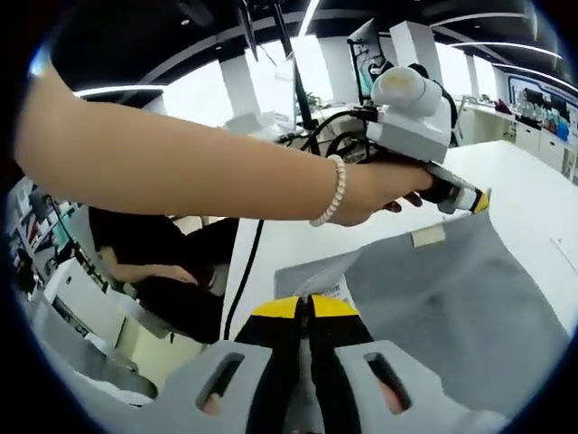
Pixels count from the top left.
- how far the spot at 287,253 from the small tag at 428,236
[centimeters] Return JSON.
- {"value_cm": 21.9}
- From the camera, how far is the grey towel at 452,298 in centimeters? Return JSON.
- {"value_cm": 14.8}
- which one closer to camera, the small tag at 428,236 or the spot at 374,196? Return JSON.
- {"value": "spot at 374,196"}
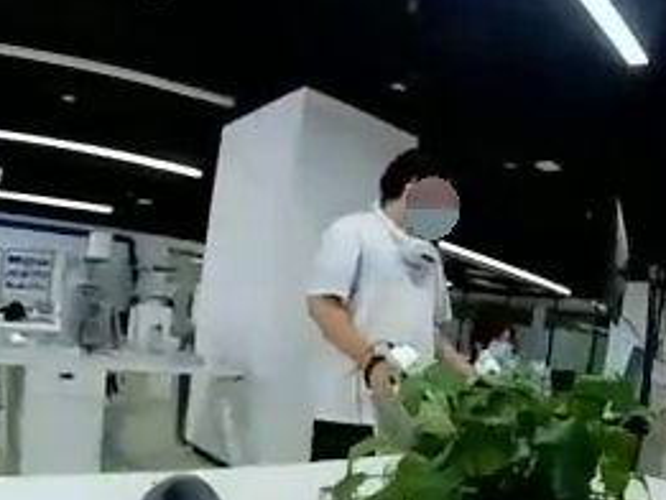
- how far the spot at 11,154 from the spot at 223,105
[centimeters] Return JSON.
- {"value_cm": 295.6}
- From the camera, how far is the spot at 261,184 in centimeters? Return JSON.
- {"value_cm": 362.9}
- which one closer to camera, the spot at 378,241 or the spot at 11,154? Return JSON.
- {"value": "spot at 378,241"}
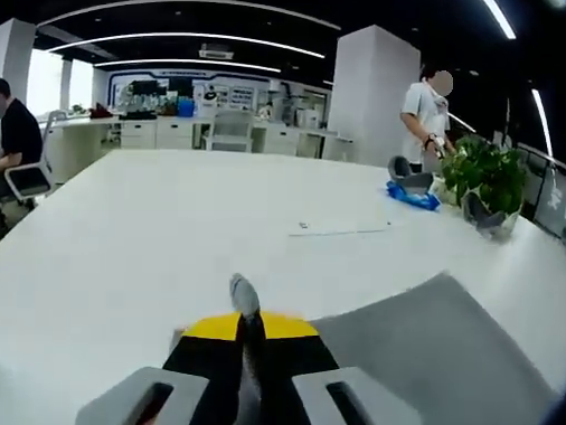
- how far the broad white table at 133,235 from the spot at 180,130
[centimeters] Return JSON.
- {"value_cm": 225.7}
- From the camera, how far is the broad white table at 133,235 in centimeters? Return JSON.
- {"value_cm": 27.2}
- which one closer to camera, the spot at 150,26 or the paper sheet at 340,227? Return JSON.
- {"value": "paper sheet at 340,227"}
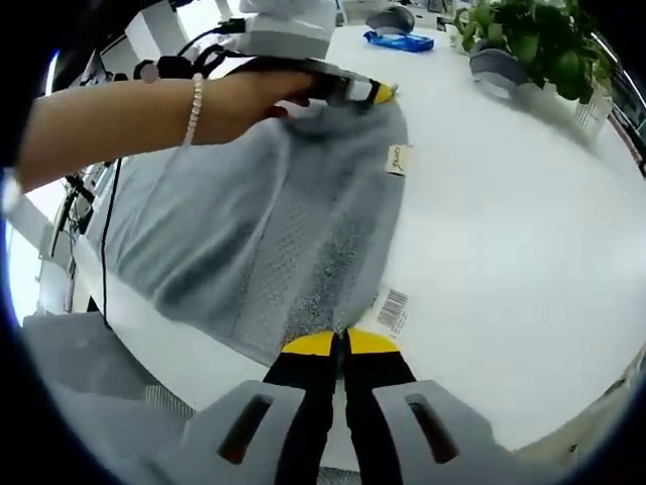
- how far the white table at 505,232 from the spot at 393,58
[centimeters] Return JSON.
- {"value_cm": 39.9}
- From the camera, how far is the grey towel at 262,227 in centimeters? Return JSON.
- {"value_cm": 16.1}
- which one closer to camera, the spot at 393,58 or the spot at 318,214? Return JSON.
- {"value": "spot at 318,214"}
